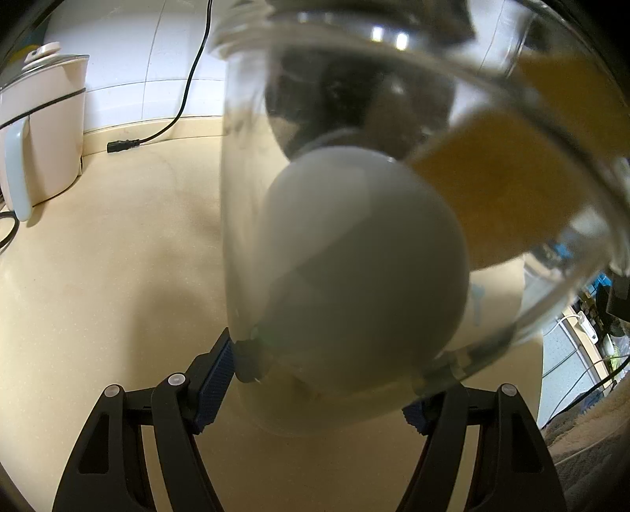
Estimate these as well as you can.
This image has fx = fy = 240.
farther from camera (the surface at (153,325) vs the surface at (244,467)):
the surface at (153,325)
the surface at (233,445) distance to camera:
98 mm
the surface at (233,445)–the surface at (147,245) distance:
170 mm
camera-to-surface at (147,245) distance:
178 mm
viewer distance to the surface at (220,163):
327 mm
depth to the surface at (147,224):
196 mm
